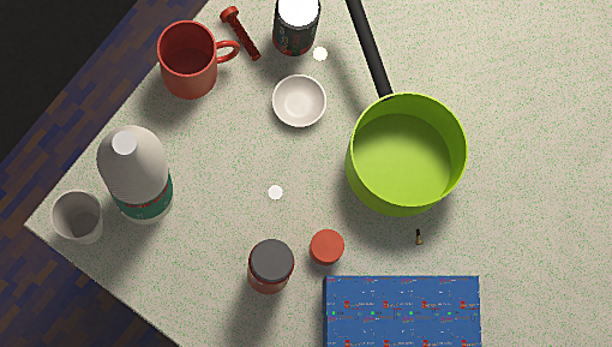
[request] Report the depth value at the spot at x=403, y=166.
[reply] Approx. 1.57 metres.
[request] Calculate the distance from the spot at x=67, y=231 to the jar located at x=270, y=265.
[reply] Approx. 0.32 metres.
[request] Camera-to-jar located at x=270, y=265 range?
[reply] Approx. 1.38 metres.
[request] What's the 3D distance the spot at x=129, y=238 to the bolt located at x=239, y=31?
[reply] Approx. 0.36 metres.
[request] Quick one: depth of the cylinder located at x=327, y=247?
[reply] Approx. 1.50 metres.
[request] How far is the spot at x=275, y=269 located from the cylinder located at x=327, y=247?
[reply] Approx. 0.14 metres.
